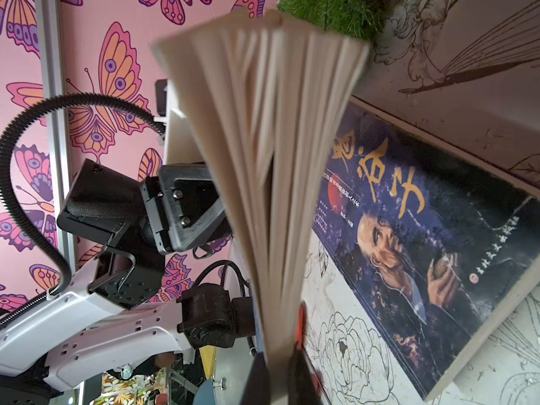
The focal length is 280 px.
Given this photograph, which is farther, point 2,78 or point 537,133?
point 2,78

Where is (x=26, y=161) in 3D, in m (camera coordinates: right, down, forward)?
(-0.490, -0.076, 0.587)

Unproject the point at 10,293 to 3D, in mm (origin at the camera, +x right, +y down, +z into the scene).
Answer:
(-606, 200, 678)

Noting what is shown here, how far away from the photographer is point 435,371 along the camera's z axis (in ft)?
0.594

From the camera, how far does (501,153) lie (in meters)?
0.179

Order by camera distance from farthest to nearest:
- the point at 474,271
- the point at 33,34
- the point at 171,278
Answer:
the point at 171,278 → the point at 33,34 → the point at 474,271

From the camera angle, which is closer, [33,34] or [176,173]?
[176,173]

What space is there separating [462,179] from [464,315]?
2.96 inches

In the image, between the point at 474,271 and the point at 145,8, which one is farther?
the point at 145,8

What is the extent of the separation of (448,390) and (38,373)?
48.6cm

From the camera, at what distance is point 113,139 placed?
0.617 m

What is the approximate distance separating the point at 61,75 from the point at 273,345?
64.3 cm

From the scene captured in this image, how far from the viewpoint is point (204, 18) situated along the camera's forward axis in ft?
1.913

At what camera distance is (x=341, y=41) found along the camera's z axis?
65mm

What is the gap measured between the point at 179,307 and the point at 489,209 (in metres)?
0.425

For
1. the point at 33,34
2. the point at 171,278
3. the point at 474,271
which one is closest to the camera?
the point at 474,271

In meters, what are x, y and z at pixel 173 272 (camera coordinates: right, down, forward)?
(-0.265, 0.181, 0.788)

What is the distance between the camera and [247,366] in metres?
0.634

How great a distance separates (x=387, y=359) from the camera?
0.259m

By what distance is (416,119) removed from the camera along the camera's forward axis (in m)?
0.240

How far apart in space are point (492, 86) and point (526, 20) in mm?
35

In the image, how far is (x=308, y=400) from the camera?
7.0cm

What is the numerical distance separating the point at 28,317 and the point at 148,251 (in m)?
0.164
